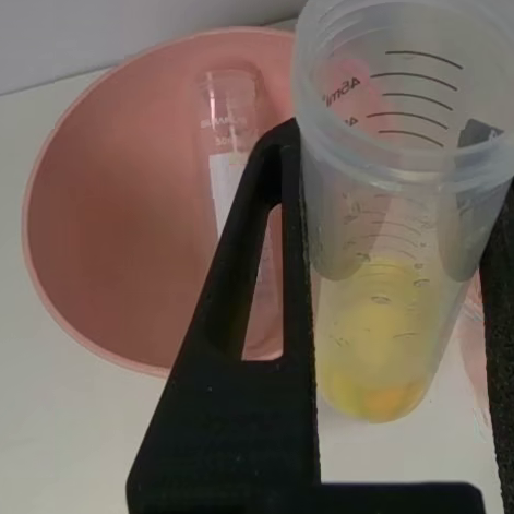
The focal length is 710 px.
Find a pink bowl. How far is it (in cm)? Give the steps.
Position in the image: (118, 203)
Edges: (70, 332), (215, 30)
Size in the image = sqrt((215 - 70)^2 + (332 - 30)^2) = 335 px
Physical size: about 13.8 cm
Distance = focal length * physical size / size in the image = 710 * 13.8 / 335 = 29.2 cm
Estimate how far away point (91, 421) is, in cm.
30.6
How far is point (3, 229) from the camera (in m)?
0.359
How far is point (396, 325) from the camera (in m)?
0.119
